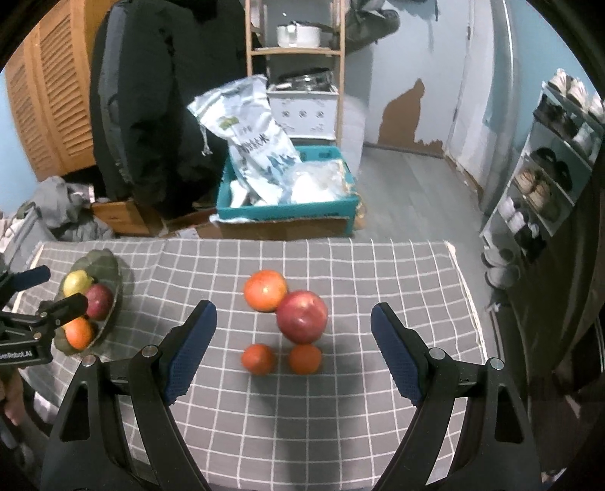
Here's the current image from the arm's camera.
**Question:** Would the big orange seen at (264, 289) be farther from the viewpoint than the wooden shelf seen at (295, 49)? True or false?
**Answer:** False.

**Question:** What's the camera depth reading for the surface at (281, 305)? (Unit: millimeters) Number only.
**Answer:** 309

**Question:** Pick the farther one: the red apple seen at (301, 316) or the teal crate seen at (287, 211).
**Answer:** teal crate

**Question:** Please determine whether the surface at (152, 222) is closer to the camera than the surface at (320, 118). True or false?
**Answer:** False.

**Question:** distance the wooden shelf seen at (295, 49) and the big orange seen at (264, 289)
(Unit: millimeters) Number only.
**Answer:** 691

